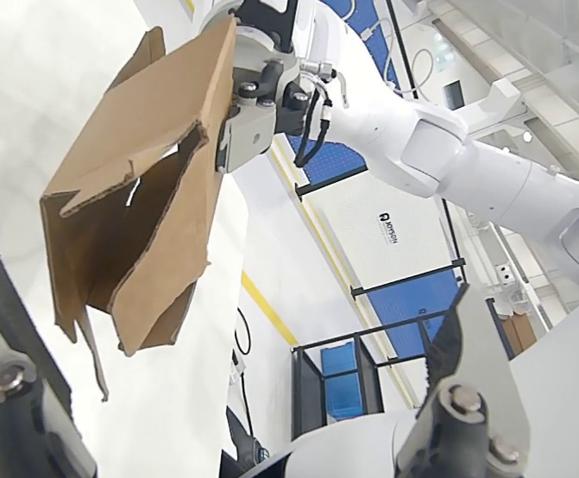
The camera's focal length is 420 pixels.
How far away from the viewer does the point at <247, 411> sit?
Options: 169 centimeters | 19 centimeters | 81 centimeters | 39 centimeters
169 centimeters
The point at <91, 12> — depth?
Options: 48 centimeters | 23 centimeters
48 centimeters
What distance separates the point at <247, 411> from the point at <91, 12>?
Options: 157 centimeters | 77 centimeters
157 centimeters
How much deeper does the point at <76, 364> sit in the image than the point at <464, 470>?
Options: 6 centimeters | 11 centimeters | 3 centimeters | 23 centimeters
23 centimeters
